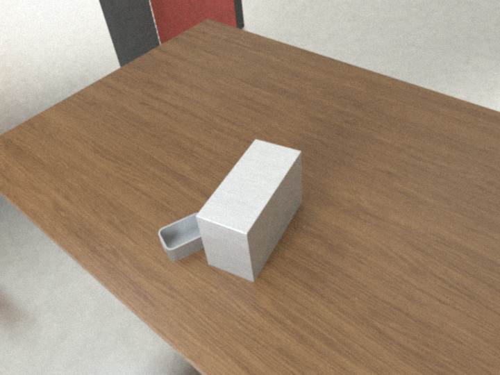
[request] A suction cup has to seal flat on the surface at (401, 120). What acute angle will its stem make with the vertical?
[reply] 0°
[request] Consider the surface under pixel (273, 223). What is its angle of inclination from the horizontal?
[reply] 90°
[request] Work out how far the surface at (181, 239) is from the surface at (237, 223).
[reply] 217mm
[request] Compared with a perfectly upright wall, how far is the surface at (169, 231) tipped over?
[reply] 0°
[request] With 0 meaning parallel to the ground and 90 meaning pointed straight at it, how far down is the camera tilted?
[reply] 45°
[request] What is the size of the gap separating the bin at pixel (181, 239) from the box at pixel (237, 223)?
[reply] 20mm
